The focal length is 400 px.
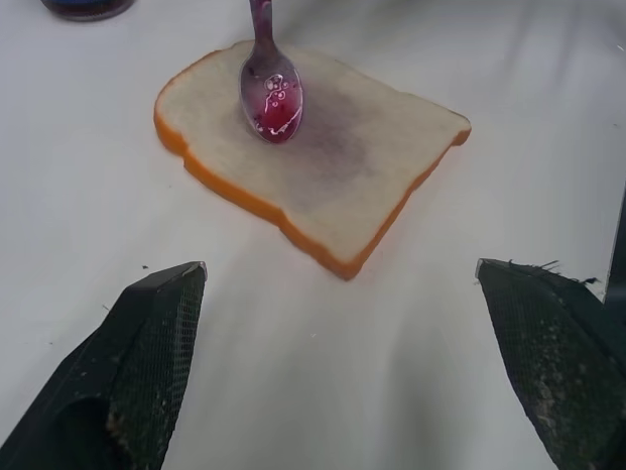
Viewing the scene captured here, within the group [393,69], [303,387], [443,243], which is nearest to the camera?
[303,387]

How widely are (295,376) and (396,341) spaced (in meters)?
0.039

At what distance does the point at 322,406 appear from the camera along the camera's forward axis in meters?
0.132

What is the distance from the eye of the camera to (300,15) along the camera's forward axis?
0.858 ft

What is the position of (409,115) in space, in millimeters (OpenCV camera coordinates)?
(49, -60, 201)

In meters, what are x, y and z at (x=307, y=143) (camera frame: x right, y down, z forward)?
(-0.002, -0.043, 0.188)

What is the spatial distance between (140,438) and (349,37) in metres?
0.249

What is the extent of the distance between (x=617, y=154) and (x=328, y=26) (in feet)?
0.593

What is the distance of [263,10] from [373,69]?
0.306 feet

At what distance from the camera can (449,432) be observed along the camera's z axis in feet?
0.425

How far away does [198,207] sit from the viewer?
176 mm

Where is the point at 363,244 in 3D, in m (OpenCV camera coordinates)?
(0.020, 0.004, 0.156)

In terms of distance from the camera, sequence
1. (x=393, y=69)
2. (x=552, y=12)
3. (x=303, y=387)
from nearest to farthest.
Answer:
1. (x=303, y=387)
2. (x=393, y=69)
3. (x=552, y=12)

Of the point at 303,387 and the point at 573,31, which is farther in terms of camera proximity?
the point at 573,31

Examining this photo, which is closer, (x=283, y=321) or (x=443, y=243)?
(x=283, y=321)

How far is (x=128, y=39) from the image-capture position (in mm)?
242

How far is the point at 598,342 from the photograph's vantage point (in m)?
0.061

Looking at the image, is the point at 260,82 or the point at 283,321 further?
the point at 260,82

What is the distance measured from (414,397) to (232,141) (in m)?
0.131

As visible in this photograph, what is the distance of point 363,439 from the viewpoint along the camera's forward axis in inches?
5.02

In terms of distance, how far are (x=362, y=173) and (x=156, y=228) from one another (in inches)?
3.63

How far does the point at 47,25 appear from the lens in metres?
0.247

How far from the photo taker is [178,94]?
19.8 centimetres
